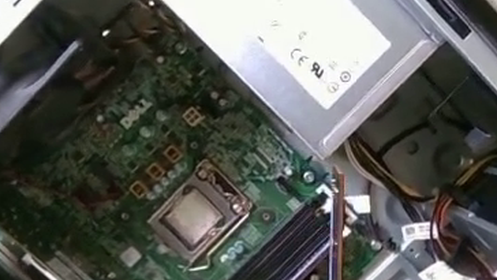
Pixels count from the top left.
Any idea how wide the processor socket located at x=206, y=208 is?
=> 6.7 centimeters.
